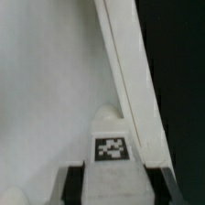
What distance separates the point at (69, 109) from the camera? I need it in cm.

15.2

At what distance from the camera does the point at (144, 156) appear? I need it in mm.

129

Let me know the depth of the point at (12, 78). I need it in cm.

14.7

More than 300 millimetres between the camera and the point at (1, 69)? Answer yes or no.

no

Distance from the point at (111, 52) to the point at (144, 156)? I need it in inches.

2.4

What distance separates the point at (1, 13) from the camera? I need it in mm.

138

